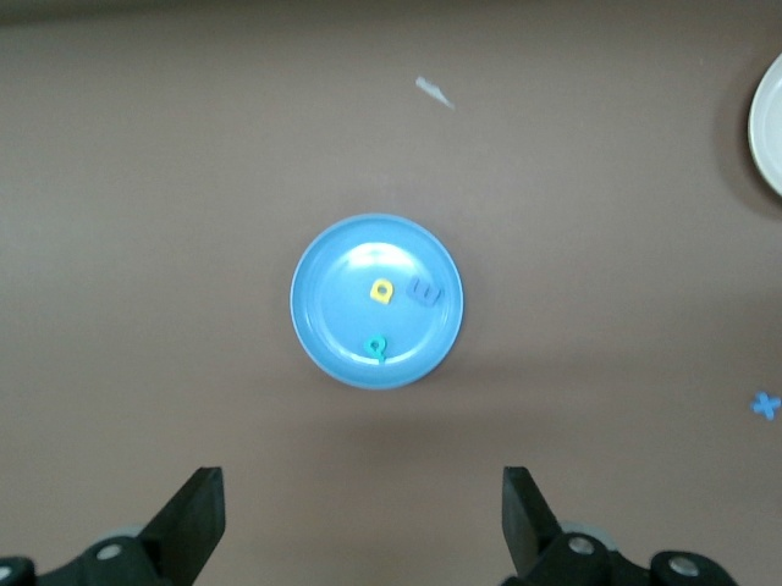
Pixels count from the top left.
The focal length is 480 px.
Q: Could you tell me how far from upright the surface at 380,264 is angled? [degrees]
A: 89°
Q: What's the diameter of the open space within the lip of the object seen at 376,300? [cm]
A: 18.6cm
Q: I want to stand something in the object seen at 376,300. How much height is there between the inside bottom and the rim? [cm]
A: 1.8cm
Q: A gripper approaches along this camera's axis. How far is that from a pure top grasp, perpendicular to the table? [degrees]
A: 6°
